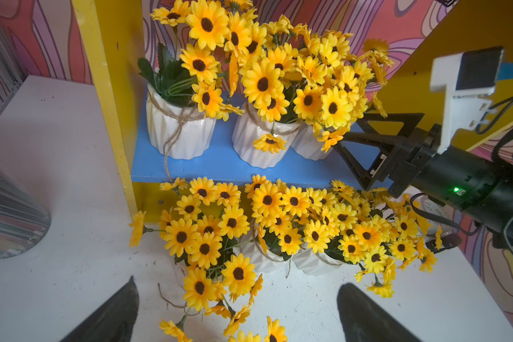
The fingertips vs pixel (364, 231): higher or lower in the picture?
lower

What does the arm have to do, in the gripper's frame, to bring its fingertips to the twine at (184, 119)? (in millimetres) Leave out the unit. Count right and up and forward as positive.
[-60, +40, +173]

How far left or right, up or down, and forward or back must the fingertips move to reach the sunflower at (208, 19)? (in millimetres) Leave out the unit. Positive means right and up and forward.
[-24, +123, +146]

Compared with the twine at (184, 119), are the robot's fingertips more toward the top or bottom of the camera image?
bottom

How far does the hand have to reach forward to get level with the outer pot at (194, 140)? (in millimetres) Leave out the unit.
191

